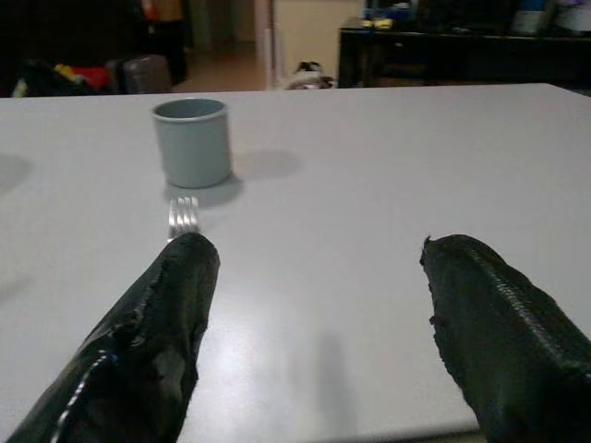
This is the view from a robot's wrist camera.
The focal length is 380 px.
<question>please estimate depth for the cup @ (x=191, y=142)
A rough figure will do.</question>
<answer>37cm.</answer>
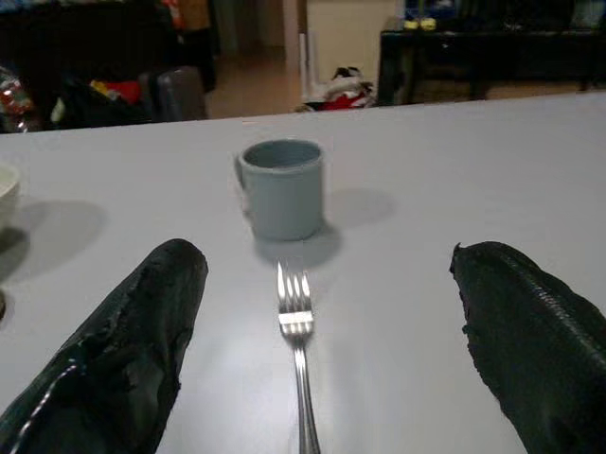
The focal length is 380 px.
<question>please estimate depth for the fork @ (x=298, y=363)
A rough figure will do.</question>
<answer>25cm.</answer>
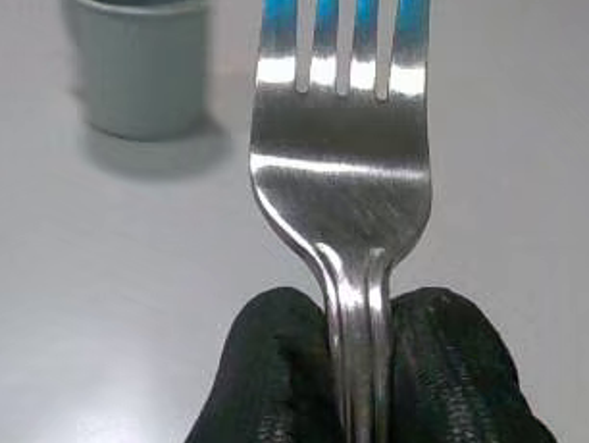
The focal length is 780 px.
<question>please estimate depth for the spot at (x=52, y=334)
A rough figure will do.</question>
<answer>32cm.</answer>
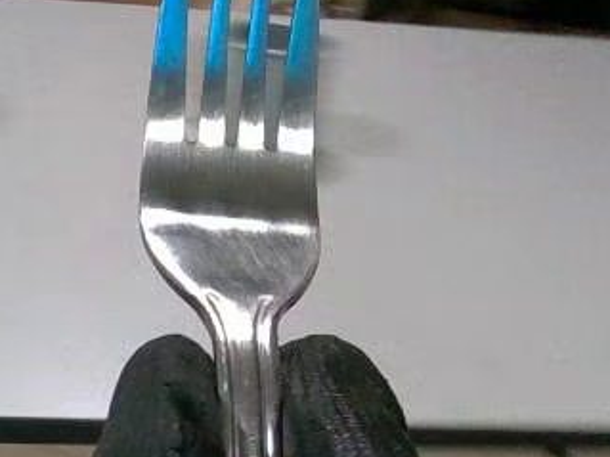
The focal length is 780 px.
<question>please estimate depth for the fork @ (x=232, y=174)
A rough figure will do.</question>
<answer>12cm.</answer>
